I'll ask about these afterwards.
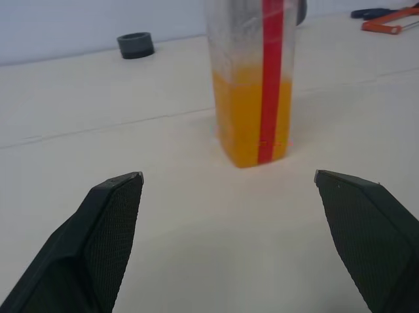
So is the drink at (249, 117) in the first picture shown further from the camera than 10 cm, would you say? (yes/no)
Yes.
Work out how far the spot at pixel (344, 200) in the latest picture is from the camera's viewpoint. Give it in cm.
8.3
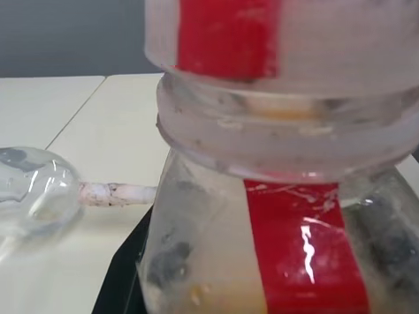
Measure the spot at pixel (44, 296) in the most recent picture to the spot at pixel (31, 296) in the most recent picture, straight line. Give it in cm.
0.9
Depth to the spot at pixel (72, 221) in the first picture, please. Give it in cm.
6.4
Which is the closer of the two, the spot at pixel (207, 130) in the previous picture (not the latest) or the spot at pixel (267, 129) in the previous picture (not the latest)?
spot at pixel (267, 129) in the previous picture (not the latest)
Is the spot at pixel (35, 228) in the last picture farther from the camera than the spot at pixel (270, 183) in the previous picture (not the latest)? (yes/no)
Yes.
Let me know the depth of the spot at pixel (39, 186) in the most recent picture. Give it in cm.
24.1
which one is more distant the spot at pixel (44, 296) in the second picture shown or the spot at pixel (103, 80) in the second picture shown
spot at pixel (103, 80) in the second picture shown
